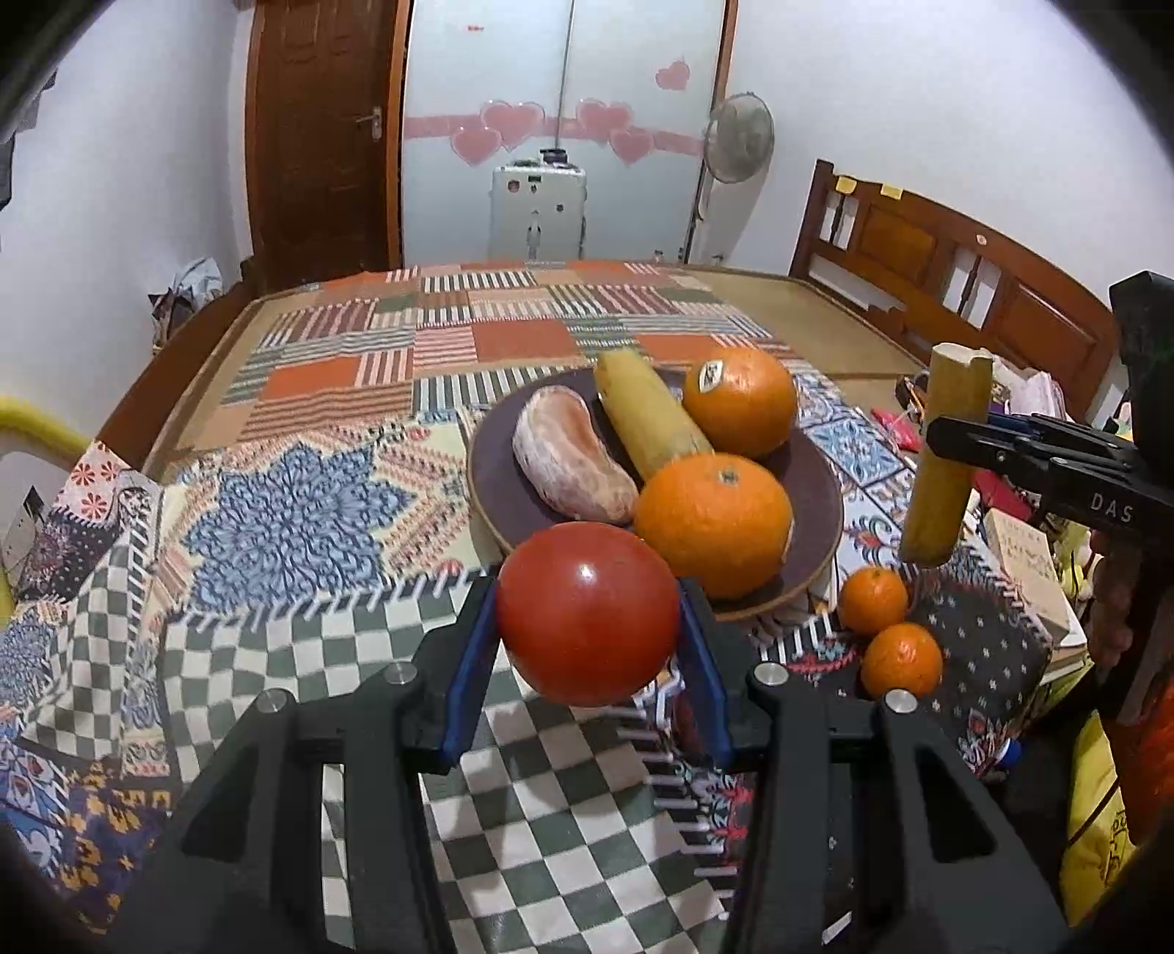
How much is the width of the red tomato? around 4.3 cm
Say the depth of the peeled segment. around 20.8 cm
